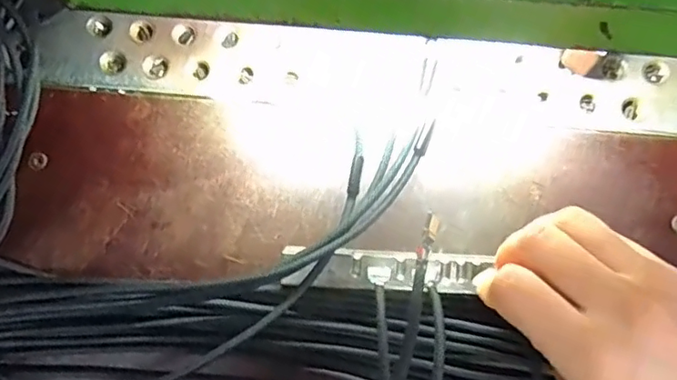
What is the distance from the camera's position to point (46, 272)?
0.297 metres

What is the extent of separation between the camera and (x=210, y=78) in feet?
1.050

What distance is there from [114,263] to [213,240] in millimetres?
53

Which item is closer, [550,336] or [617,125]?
[550,336]

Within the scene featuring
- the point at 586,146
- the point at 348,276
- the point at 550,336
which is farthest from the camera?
the point at 586,146

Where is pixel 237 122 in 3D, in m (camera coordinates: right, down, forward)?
(-0.056, -0.037, 0.312)

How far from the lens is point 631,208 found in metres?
0.305

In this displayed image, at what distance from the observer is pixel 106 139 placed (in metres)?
0.309

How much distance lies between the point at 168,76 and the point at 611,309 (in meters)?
0.250

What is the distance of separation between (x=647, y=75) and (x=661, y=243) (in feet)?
0.310

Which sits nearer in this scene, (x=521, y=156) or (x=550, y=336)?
(x=550, y=336)

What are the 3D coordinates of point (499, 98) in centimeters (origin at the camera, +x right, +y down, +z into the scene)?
(9.1, -5.2, 31.8)

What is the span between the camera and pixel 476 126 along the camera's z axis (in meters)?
0.315

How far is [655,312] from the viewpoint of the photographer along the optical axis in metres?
0.209

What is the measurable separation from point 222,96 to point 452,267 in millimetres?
156

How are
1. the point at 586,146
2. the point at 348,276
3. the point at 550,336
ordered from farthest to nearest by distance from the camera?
1. the point at 586,146
2. the point at 348,276
3. the point at 550,336

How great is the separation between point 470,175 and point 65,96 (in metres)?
0.229

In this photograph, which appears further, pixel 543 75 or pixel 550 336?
pixel 543 75

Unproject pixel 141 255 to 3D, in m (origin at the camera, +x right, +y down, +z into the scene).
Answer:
(-0.105, 0.035, 0.300)

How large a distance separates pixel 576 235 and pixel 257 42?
0.196 meters

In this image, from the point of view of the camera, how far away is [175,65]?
1.048 feet

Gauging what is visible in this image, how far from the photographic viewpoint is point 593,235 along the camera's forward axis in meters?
0.232

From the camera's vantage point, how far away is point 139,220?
0.305m
